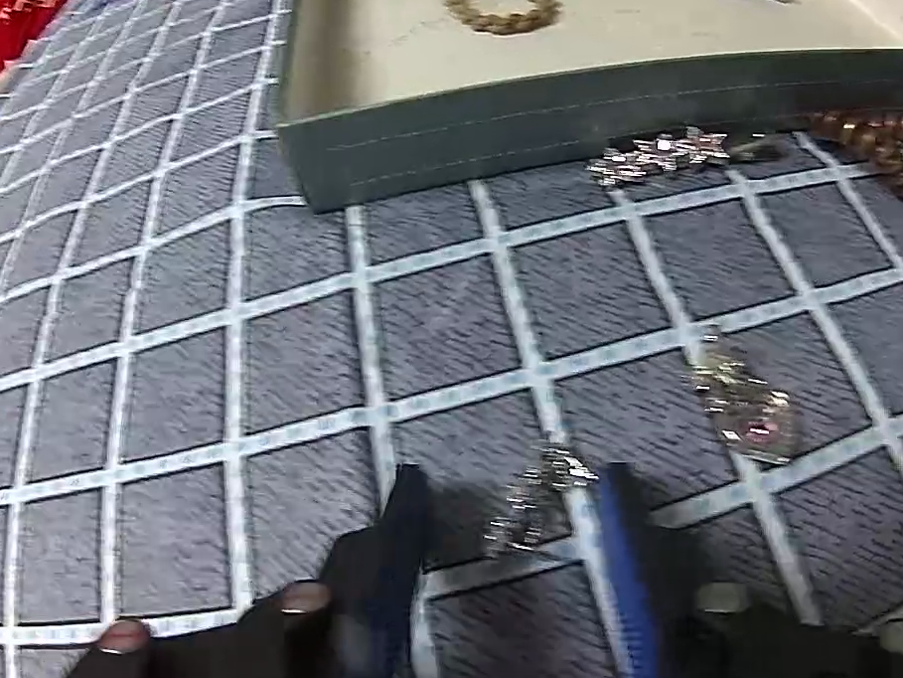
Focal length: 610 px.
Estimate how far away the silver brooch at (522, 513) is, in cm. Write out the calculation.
True size ≈ 3.0 cm
Edge pixels: (486, 555), (574, 455)
Size in the image = √((574 − 486)² + (555 − 455)²) = 133 px
Depth = focal length × true size ÷ size in the image = 610 × 3.0 ÷ 133 = 13.8 cm
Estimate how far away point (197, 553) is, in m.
0.125
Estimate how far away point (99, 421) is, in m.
0.147
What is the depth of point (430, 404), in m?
0.146
